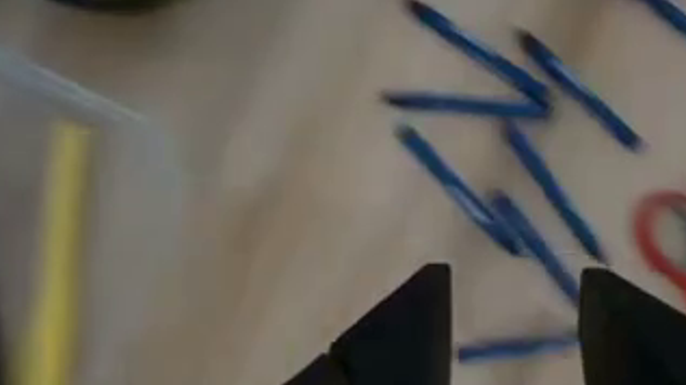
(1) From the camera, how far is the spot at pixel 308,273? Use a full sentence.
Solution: The depth of the spot at pixel 308,273 is 33.6 cm.
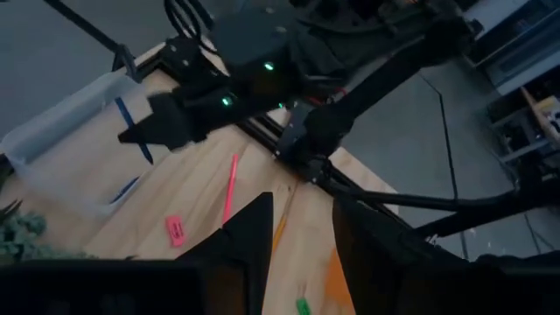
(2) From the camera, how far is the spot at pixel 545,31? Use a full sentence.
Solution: The depth of the spot at pixel 545,31 is 461.2 cm.
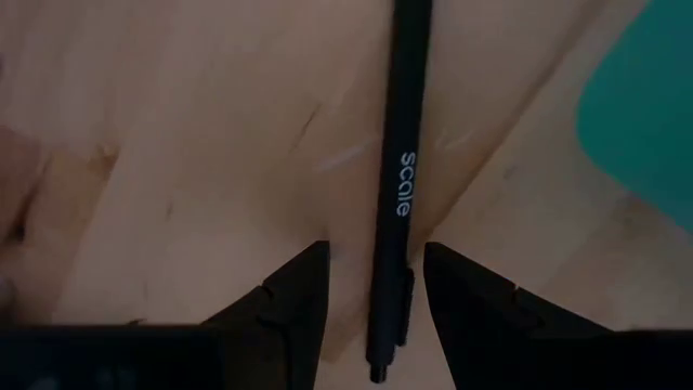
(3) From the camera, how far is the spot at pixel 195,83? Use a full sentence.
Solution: The depth of the spot at pixel 195,83 is 10.0 cm.
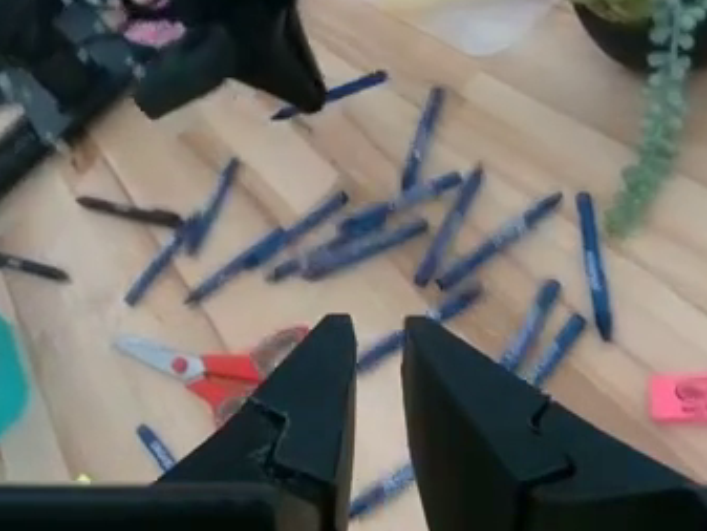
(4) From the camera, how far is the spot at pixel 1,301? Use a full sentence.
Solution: The depth of the spot at pixel 1,301 is 57.8 cm.
